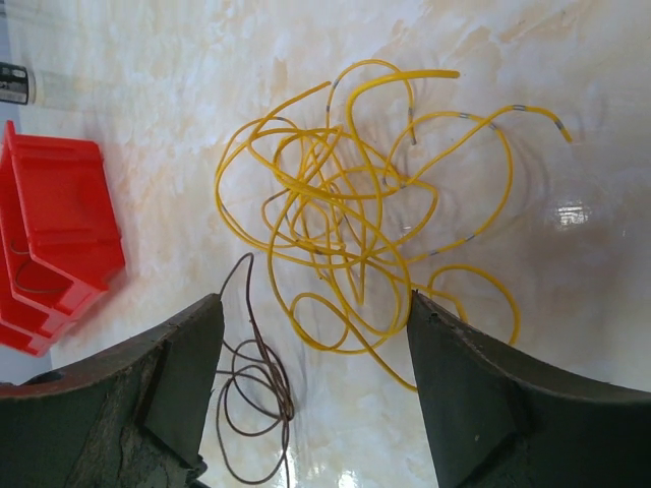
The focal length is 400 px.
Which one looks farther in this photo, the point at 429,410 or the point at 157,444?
the point at 429,410

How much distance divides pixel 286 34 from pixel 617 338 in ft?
0.671

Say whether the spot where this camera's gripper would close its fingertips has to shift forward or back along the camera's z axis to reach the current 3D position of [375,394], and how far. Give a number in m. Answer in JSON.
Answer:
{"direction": "forward", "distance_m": 0.044}

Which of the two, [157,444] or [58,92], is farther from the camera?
[58,92]

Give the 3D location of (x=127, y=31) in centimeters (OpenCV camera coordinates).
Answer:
(-17.9, -19.5, 35.5)

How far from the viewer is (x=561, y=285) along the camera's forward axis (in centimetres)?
13.3

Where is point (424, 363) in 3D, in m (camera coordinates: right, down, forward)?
(0.031, 0.036, 0.123)

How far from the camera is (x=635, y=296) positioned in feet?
0.393

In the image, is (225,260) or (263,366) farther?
(225,260)

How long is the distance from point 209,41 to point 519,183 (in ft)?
0.741

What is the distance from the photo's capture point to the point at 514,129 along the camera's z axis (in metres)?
0.140

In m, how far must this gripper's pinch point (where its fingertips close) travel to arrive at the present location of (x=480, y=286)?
0.064

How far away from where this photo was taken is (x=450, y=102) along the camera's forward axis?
15.5cm

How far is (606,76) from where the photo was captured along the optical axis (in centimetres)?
12.0

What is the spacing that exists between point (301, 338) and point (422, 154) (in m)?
0.122

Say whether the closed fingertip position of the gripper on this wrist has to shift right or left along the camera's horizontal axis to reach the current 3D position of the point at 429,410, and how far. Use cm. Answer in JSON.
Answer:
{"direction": "right", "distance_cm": 3.4}

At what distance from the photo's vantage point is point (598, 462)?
5.2 cm

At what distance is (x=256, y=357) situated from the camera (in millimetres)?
259

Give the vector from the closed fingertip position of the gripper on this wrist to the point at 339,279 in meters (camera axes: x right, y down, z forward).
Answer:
(0.011, -0.004, 0.054)

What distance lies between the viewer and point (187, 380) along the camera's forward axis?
4.18 inches

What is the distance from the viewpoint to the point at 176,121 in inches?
12.07

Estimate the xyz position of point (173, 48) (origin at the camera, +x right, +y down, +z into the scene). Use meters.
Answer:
(-0.116, -0.152, 0.300)

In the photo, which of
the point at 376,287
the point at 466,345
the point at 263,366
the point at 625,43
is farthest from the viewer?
the point at 263,366

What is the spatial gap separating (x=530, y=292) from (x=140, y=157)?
33.8 centimetres

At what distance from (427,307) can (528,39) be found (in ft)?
0.319

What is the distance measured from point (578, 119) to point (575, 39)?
25mm

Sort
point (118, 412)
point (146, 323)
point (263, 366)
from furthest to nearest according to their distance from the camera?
1. point (146, 323)
2. point (263, 366)
3. point (118, 412)
